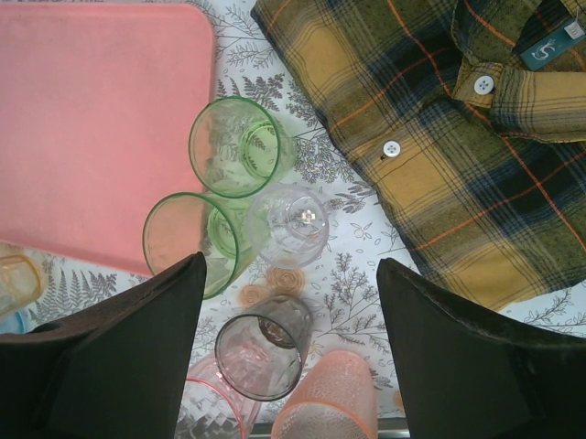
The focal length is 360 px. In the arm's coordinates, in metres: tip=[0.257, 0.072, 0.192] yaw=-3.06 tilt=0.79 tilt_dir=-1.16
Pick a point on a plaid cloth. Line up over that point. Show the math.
Plaid cloth: pixel (482, 197)
Spot straight below the gripper: (357, 215)
Error right in the picture ~ 0.094 m
Error up in the picture ~ 0.020 m
Picture right, in the arm's axes = (cos(yaw), sin(yaw)) = (cos(-3.06), sin(-3.06)) = (-0.997, -0.082)
Picture up, in the arm's axes = (-sin(yaw), cos(yaw)) = (0.082, -0.997)
Move = error right * picture right + error up * picture up = 0.094 * (-0.997, -0.082) + 0.020 * (0.082, -0.997) = (-0.092, -0.028) m
Target = tip + move = (0.257, 0.072) + (-0.092, -0.028) = (0.165, 0.044) m
Length of the move = sqrt((-0.092)**2 + (-0.028)**2) = 0.096 m
Lined up to begin with (within 0.02 m)? 0.096 >= 0.02, so no
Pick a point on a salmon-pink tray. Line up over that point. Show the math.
Salmon-pink tray: pixel (106, 82)
Spot straight below the gripper: (357, 215)
Error right in the picture ~ -0.261 m
Error up in the picture ~ 0.131 m
Picture right, in the arm's axes = (cos(yaw), sin(yaw)) = (cos(-3.06), sin(-3.06)) = (-0.997, -0.082)
Picture up, in the arm's axes = (-sin(yaw), cos(yaw)) = (0.082, -0.997)
Move = error right * picture right + error up * picture up = -0.261 * (-0.997, -0.082) + 0.131 * (0.082, -0.997) = (0.271, -0.109) m
Target = tip + move = (0.257, 0.072) + (0.271, -0.109) = (0.528, -0.037) m
Length of the move = sqrt(0.271**2 + (-0.109)**2) = 0.292 m
Lined up to begin with (within 0.02 m)? 0.292 >= 0.02, so no
